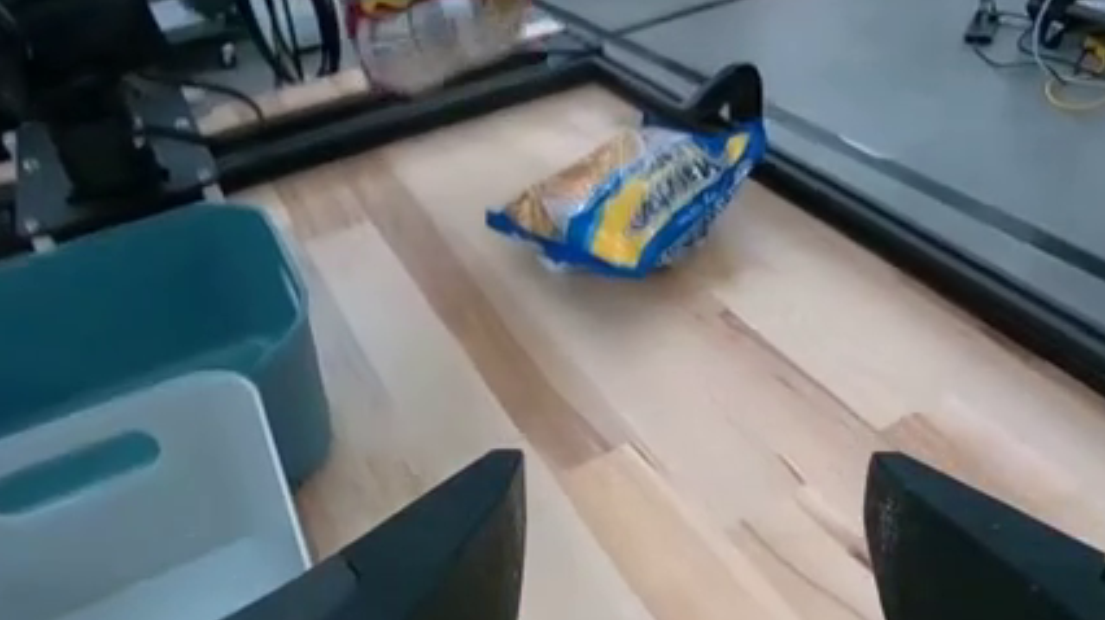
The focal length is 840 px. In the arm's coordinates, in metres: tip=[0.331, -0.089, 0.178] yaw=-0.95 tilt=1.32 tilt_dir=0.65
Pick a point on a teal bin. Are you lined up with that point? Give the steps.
Teal bin: pixel (162, 299)
Going straight down, the gripper lands: below the picture
Offset right in the picture ≈ -0.269 m
Offset up in the picture ≈ 0.289 m
Picture right, in the arm's axes = (cos(yaw), sin(yaw)) = (cos(-0.95), sin(-0.95)) = (0.582, -0.813)
Picture up, in the arm's axes = (-sin(yaw), cos(yaw)) = (0.813, 0.582)
Move = offset right · picture right + offset up · picture up = -0.269 · (0.582, -0.813) + 0.289 · (0.813, 0.582) = (0.078, 0.387) m
Goal = tip + move = (0.331, -0.089) + (0.078, 0.387) = (0.409, 0.298) m
Distance to move = √(0.078² + 0.387²) = 0.395 m
Lined up (within 0.02 m)? 0.395 ≥ 0.02, so no
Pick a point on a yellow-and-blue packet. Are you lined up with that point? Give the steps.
Yellow-and-blue packet: pixel (618, 214)
Going straight down, the gripper lands: below the picture
Offset right in the picture ≈ -0.030 m
Offset up in the picture ≈ 0.330 m
Picture right, in the arm's axes = (cos(yaw), sin(yaw)) = (cos(-0.95), sin(-0.95)) = (0.582, -0.813)
Picture up, in the arm's axes = (-sin(yaw), cos(yaw)) = (0.813, 0.582)
Move = offset right · picture right + offset up · picture up = -0.030 · (0.582, -0.813) + 0.330 · (0.813, 0.582) = (0.251, 0.216) m
Goal = tip + move = (0.331, -0.089) + (0.251, 0.216) = (0.582, 0.127) m
Distance to move = √(0.251² + 0.216²) = 0.331 m
Lined up (within 0.02 m)? 0.331 ≥ 0.02, so no
